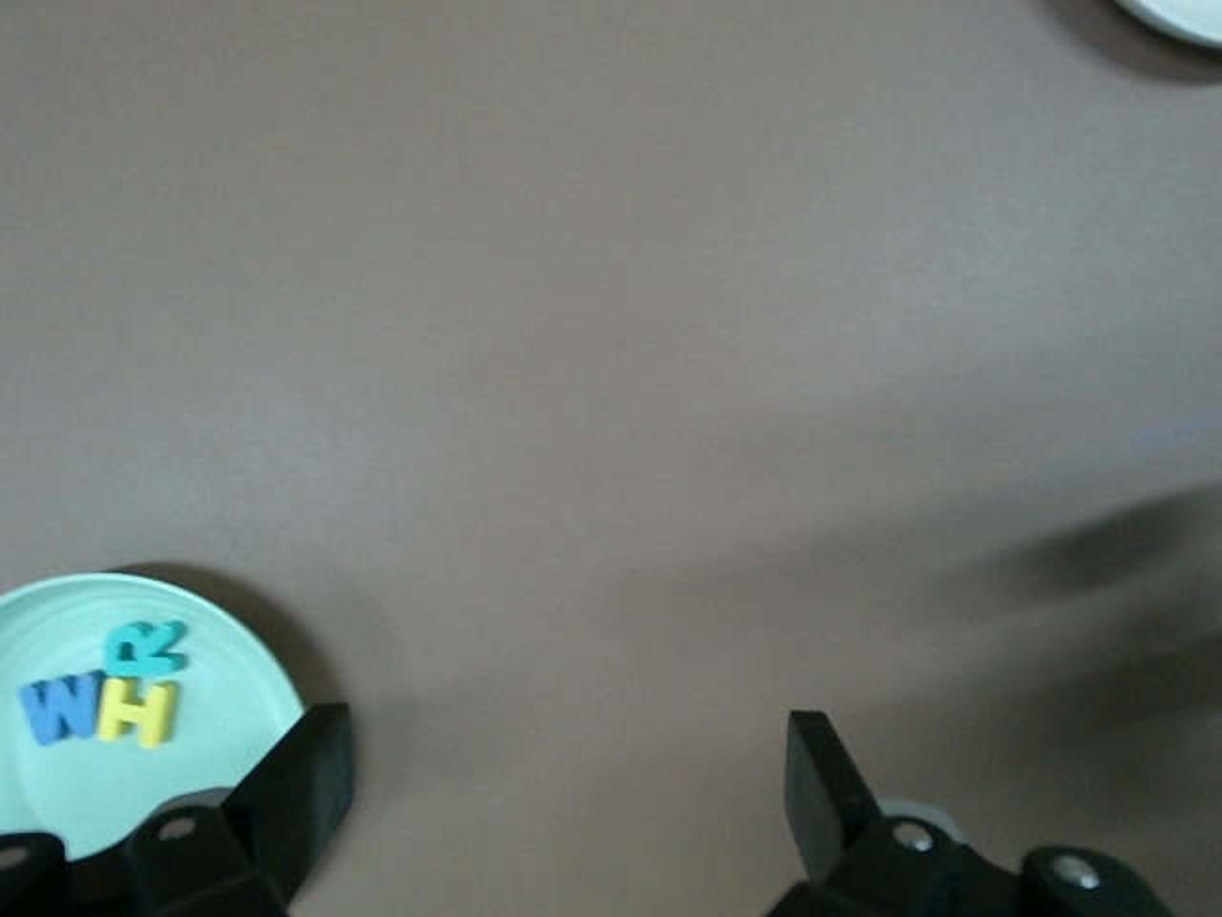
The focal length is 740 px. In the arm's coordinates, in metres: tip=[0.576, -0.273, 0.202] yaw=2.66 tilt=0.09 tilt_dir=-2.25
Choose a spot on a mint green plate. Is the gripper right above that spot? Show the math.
Mint green plate: pixel (86, 791)
Going straight down, the gripper lands at: (590, 589)
Gap right in the picture ≈ -0.258 m
Gap up in the picture ≈ -0.098 m
Picture right, in the arm's axes = (cos(yaw), sin(yaw)) = (cos(2.66), sin(2.66)) = (-0.886, 0.463)
Picture up, in the arm's axes = (-sin(yaw), cos(yaw)) = (-0.463, -0.886)
Move = gap right * picture right + gap up * picture up = -0.258 * (-0.886, 0.463) + (-0.098) * (-0.463, -0.886) = (0.274, -0.033) m
Goal = tip + move = (0.576, -0.273) + (0.274, -0.033) = (0.850, -0.306) m
Distance to move = sqrt(0.274^2 + (-0.033)^2) = 0.276 m
Lined up (within 0.02 m)? 0.276 >= 0.02, so no
